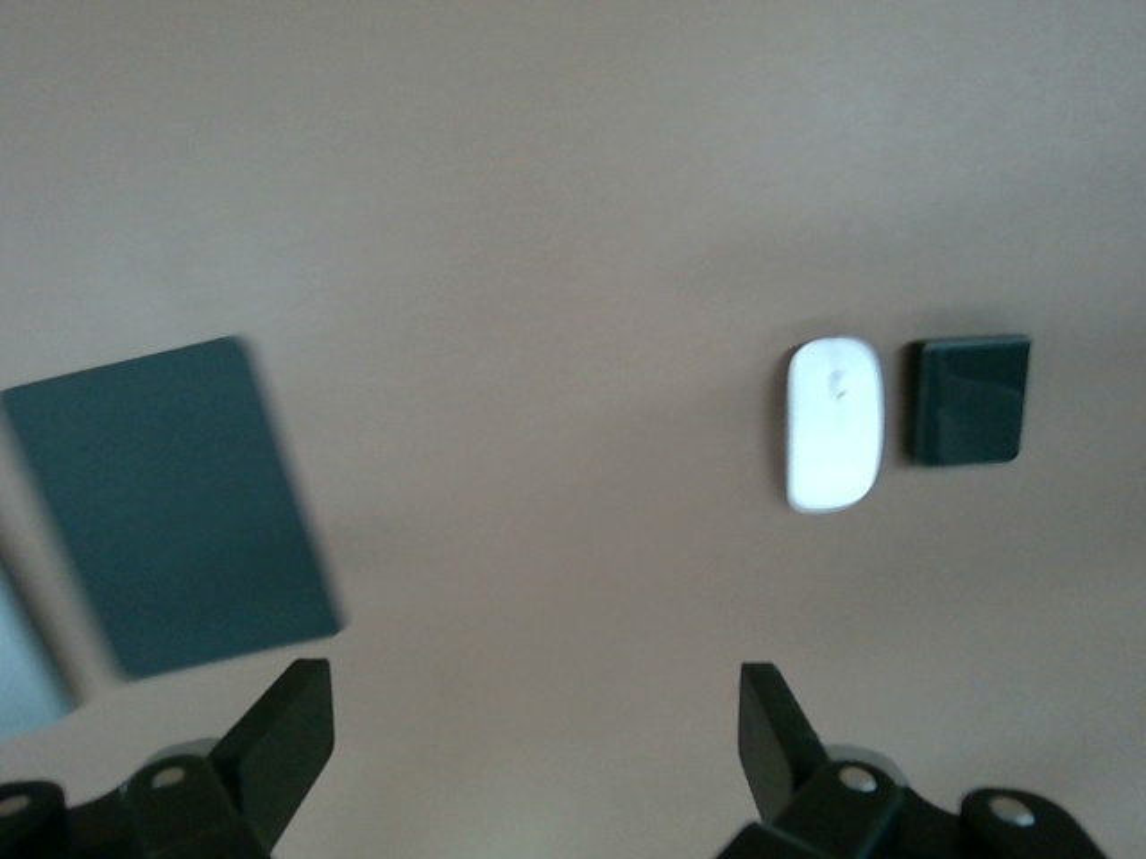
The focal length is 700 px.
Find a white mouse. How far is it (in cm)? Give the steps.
Position in the image: (833, 371)
Edges: (834, 509), (837, 339)
Span in the image = sqrt((837 - 834)^2 + (509 - 339)^2) = 170 px
Physical span ≈ 11.0 cm
Depth = focal length * physical span / span in the image = 700 * 11.0 / 170 = 45.3 cm
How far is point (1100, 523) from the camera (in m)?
0.491
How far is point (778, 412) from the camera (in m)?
0.454
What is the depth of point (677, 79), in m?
0.401
